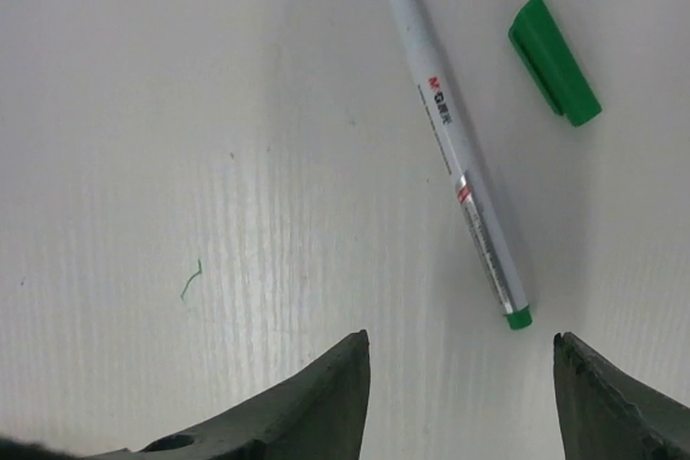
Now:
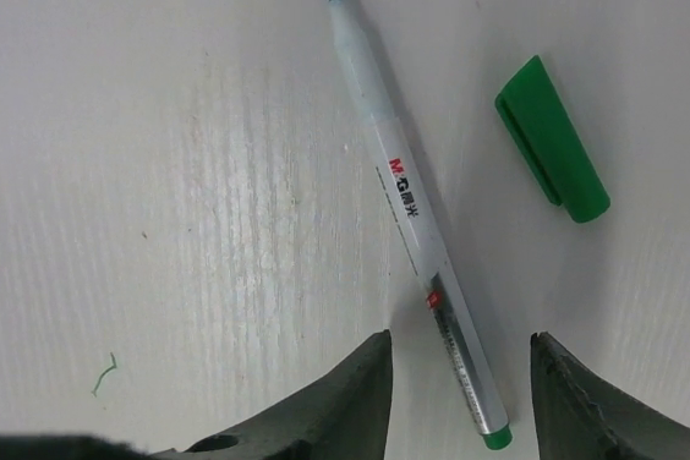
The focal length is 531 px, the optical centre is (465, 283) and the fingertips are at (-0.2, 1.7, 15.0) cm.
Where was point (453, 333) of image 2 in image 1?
[480, 222]
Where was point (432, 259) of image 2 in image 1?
[463, 160]
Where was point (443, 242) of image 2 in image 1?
[470, 150]
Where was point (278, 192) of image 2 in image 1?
[339, 117]
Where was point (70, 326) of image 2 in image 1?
[167, 236]
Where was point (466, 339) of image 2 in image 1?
[491, 230]
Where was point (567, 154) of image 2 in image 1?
[565, 69]
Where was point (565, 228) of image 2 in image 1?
[566, 134]
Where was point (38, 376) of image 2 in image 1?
[138, 282]
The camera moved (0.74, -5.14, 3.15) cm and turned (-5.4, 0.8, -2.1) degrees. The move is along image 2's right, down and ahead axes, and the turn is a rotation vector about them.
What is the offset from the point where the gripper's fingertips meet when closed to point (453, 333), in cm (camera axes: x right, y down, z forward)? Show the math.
In image 1: (480, 222)
Lens distortion: small
With the camera's turn undone = (480, 222) rotated by (5.4, -0.8, 2.1) degrees = (476, 171)
Parallax in y = 171 − 333 = -162 px
Pixels from centre = 171 − 283 = -112 px
Depth = (focal length × move down − pixels from centre × move ahead) / parallax = (531 × (-5.14) − (-112) × 3.15) / (-162) = (-2729.34 − (-352.8)) / (-162) = -2376.54 / (-162) = 14.7 cm
Right of the camera = (x − centre x) × depth / focal length = (453 − 465) × 14.7 / 531 = -0.3 cm
Down from the camera = (y − centre y) × depth / focal length = (333 − 283) × 14.7 / 531 = 1.4 cm
Offset = (right, down, depth) − fingertips = (-0.3, 1.4, 14.7) − (-0.2, 1.7, 15.0) = (-0.1, -0.3, -0.3) cm
Between the fingers? yes
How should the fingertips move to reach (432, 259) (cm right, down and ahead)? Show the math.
In image 1: (463, 160)
Lens distortion: small
With the camera's turn undone = (463, 160) rotated by (5.4, -0.8, 2.1) degrees = (461, 106)
Parallax in y = 106 − 259 = -153 px
Pixels from centre = 106 − 283 = -177 px
Depth = (focal length × move down − pixels from centre × move ahead) / parallax = (531 × (-5.14) − (-177) × 3.15) / (-153) = (-2729.34 − (-557.55)) / (-153) = -2171.79 / (-153) = 14.2 cm
Right of the camera = (x − centre x) × depth / focal length = (432 − 465) × 14.2 / 531 = -0.9 cm
Down from the camera = (y − centre y) × depth / focal length = (259 − 283) × 14.2 / 531 = -0.6 cm
Offset = (right, down, depth) − fingertips = (-0.9, -0.6, 14.2) − (-0.2, 1.7, 15.0) = (-0.7, -2.3, -0.8) cm
Between the fingers? no
